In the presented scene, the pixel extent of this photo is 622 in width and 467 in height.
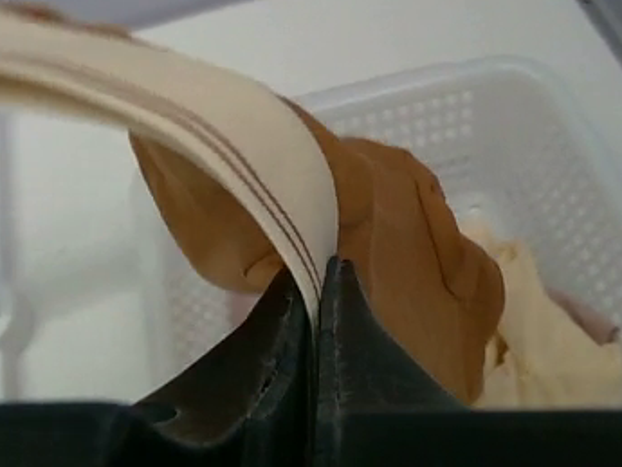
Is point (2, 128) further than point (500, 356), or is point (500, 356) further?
point (2, 128)

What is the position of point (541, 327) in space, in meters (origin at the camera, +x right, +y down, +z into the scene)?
(0.124, 0.050, 0.382)

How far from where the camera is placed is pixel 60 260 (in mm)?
506

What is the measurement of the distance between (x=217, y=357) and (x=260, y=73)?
1.638ft

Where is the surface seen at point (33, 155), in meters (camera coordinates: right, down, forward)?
(-0.212, -0.060, 0.550)

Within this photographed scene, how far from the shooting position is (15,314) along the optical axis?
0.47 meters

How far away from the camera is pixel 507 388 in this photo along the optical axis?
1.224 feet

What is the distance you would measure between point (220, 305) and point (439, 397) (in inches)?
14.48

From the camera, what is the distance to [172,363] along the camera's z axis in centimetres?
35.4

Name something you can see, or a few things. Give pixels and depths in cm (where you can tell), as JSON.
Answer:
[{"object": "orange-brown underwear", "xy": [395, 237]}, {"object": "white basket", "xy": [557, 119], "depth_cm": 40.8}]

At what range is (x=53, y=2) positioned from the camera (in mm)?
563

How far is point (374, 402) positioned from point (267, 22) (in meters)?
0.56

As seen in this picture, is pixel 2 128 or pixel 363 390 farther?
pixel 2 128

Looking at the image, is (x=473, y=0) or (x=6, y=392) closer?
(x=6, y=392)

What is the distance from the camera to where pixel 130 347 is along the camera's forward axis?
1.549ft

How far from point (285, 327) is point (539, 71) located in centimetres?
35.9

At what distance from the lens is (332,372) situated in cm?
8.9

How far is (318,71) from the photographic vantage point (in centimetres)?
56.9
